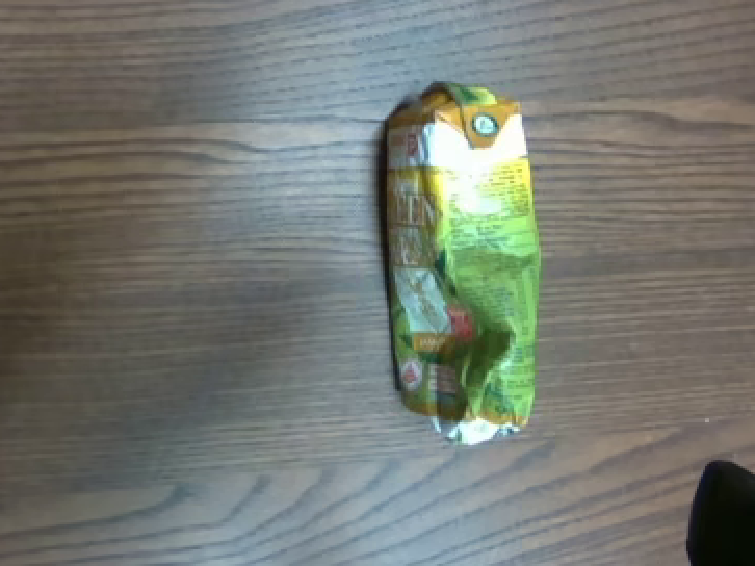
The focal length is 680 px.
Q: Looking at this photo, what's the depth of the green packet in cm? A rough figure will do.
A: 26 cm
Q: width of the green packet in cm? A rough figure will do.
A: 7 cm
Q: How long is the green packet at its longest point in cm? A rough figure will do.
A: 14 cm
